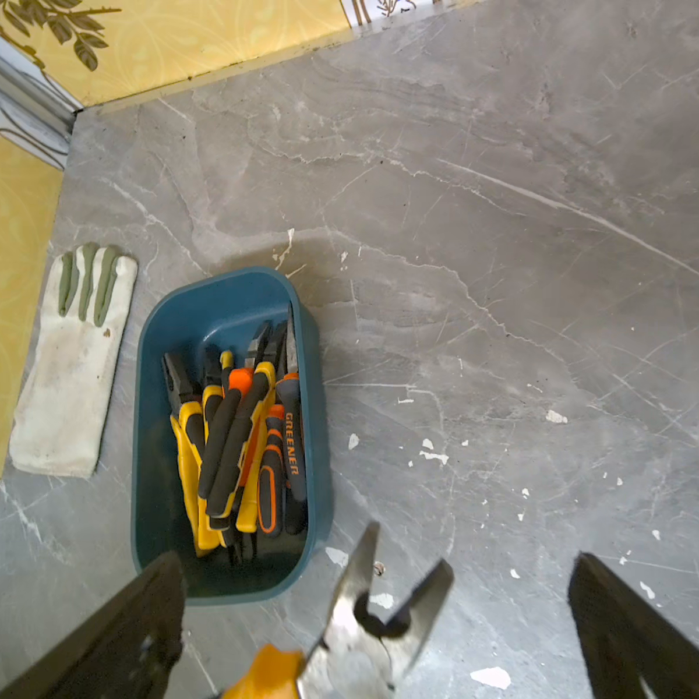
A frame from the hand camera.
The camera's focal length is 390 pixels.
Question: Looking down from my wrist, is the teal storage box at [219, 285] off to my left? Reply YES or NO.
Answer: YES

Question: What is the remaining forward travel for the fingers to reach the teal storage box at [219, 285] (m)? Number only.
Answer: 0.277

